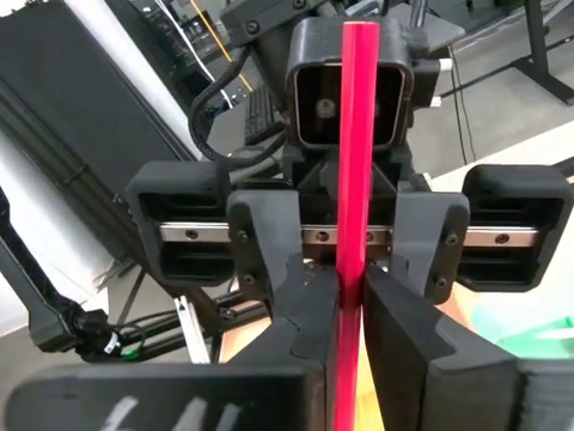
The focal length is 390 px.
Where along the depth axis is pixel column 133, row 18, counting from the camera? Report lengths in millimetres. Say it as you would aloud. three thousand two hundred sixty-seven millimetres
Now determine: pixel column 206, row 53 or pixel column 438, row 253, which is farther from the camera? pixel column 206, row 53
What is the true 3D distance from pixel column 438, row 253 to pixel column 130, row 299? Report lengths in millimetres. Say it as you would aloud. three thousand sixty-three millimetres
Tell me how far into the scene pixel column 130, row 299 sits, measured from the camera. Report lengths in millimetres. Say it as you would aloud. two thousand nine hundred three millimetres
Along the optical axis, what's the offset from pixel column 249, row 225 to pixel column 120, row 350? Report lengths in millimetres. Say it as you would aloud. six hundred ten millimetres
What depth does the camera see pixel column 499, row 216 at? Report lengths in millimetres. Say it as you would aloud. one hundred fifty-nine millimetres
